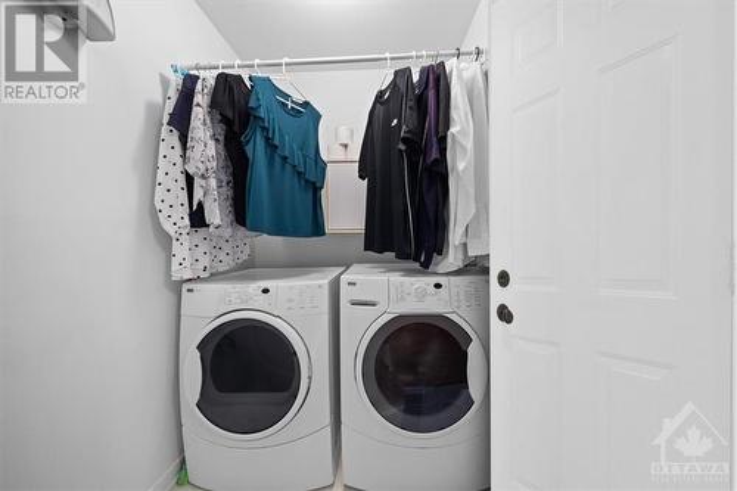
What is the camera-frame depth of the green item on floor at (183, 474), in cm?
141.4
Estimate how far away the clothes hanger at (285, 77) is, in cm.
162.1
